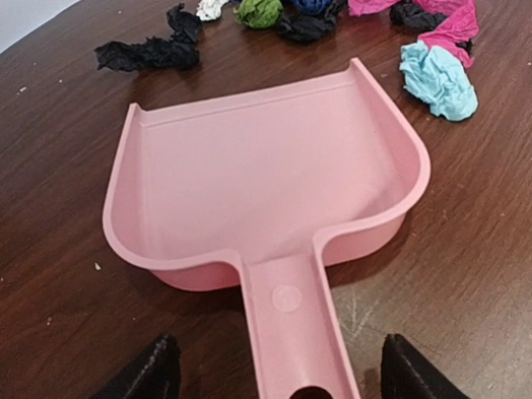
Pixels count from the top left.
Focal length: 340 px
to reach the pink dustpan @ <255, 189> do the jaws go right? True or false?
false

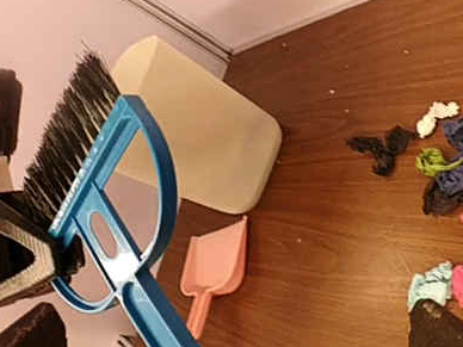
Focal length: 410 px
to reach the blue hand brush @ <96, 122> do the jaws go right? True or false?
false

